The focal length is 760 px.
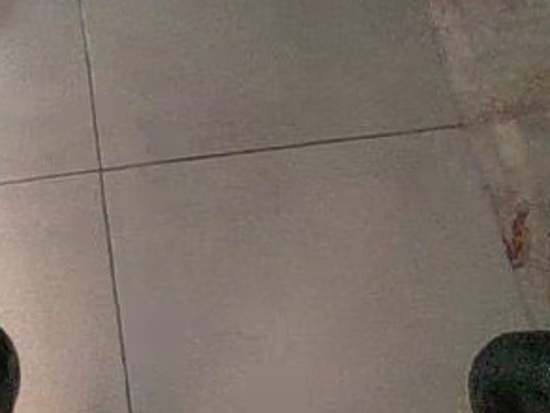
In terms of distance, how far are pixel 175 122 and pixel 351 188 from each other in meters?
0.162

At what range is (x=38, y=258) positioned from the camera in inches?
24.29

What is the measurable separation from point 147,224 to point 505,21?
14.38 inches

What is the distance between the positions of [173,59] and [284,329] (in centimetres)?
25.1

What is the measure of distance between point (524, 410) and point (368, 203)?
57.6 cm

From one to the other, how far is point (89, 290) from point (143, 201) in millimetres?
88

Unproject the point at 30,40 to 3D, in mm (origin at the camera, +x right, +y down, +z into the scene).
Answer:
(-211, -143, 646)

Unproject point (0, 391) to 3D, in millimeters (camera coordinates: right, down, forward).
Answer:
(-37, 25, 96)

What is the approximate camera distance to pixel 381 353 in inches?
25.40

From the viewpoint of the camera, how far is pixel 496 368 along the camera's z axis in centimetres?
9.9

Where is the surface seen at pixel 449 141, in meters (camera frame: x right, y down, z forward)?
(0.150, -0.054, 0.687)

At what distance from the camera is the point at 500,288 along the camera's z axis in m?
0.670

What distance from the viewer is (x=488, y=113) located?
0.696m

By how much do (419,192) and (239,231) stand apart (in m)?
0.161

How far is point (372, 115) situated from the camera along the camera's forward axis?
2.230ft

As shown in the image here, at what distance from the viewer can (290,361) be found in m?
0.632

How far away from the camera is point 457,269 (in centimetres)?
66.8

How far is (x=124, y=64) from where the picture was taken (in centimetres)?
65.4
